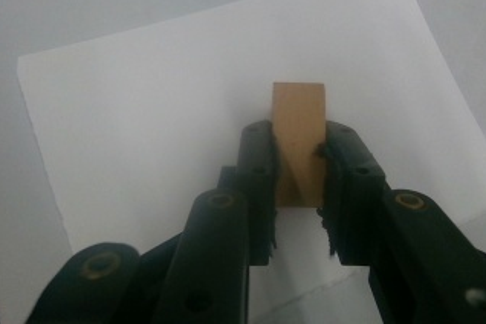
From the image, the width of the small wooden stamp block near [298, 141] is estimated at 1.2 centimeters.
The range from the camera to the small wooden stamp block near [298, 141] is 9.2 centimeters.
